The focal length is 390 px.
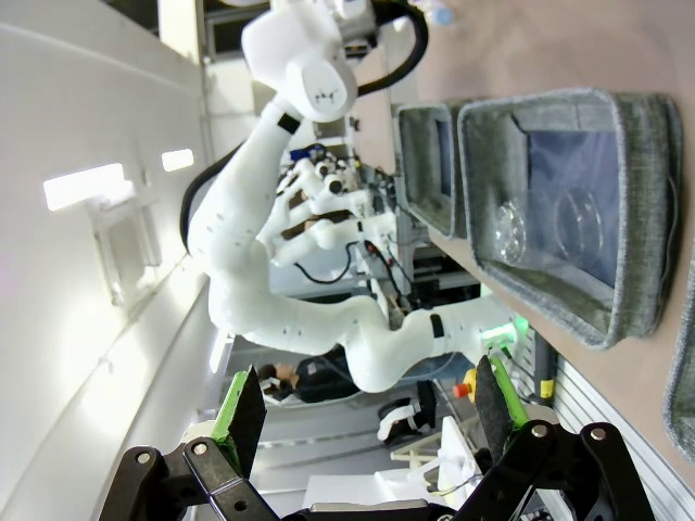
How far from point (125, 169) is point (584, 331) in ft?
10.80

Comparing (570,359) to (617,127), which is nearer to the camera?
(617,127)

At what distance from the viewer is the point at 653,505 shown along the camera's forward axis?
393 mm

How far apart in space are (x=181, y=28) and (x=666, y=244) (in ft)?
20.96

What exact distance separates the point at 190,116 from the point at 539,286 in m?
5.14

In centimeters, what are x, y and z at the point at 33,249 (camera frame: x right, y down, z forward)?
(-163.2, -9.7, 161.7)

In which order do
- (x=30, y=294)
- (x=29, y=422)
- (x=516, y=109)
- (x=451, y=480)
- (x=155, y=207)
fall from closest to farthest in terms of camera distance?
(x=516, y=109) < (x=451, y=480) < (x=29, y=422) < (x=30, y=294) < (x=155, y=207)

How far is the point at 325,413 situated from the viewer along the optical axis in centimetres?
386.2

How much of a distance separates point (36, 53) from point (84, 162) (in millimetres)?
846

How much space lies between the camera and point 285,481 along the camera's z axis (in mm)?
3120

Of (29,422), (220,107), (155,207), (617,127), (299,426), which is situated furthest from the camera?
(220,107)

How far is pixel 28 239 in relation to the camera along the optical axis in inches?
62.61

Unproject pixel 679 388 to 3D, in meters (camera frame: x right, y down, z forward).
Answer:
(0.225, 0.081, 0.193)

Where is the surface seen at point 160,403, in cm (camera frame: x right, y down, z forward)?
(-148.8, 107.9, 282.1)

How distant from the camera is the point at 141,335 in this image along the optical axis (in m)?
2.74

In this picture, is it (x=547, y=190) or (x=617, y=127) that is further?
(x=547, y=190)

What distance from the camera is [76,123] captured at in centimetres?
208.0

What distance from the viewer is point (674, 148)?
231 millimetres

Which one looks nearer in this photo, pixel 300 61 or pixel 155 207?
pixel 300 61

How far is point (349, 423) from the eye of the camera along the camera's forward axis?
3724mm

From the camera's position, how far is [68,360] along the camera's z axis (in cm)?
179.7

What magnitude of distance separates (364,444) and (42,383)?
2789 mm

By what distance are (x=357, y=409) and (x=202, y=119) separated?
434.3 centimetres
